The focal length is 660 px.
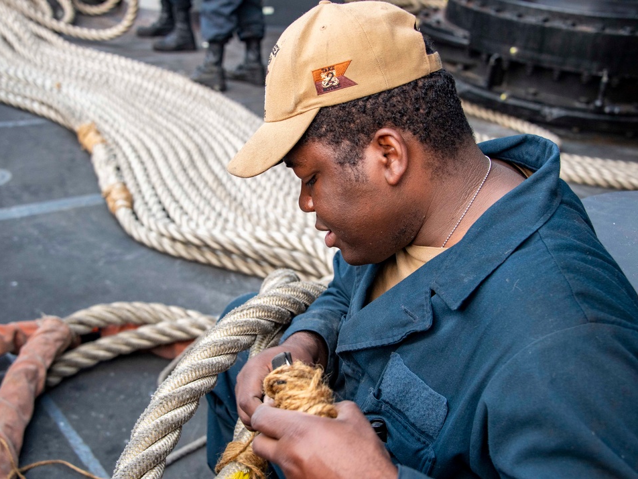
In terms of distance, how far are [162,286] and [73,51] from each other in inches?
119

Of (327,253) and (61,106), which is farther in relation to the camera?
(61,106)

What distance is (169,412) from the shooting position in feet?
4.46

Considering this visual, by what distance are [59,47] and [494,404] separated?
16.0 ft

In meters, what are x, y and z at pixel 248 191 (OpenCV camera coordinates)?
(-0.30, -0.21, 2.84)

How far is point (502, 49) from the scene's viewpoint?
151 inches

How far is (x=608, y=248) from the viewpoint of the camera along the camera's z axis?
141 cm

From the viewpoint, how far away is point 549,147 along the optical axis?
120cm

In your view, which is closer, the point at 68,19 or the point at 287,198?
the point at 287,198

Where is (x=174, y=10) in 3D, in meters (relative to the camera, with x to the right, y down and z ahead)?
(-1.24, -1.97, 5.66)

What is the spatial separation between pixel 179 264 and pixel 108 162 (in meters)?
0.89

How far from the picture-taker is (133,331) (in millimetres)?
2093

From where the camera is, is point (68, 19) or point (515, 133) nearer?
point (515, 133)

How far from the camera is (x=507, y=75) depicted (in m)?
3.98

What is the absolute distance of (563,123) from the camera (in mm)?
3799

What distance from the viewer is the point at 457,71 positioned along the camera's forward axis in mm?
4242

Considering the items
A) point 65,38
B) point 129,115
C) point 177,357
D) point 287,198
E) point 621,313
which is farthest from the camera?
point 65,38

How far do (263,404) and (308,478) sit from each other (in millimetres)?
195

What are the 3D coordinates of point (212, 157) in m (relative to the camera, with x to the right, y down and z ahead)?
(-0.52, -0.40, 3.20)

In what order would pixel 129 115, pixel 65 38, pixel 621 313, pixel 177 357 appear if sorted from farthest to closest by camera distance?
pixel 65 38 > pixel 129 115 > pixel 177 357 > pixel 621 313

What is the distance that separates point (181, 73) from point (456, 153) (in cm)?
430

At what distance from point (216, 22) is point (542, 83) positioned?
2358mm

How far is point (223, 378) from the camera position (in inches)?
64.4
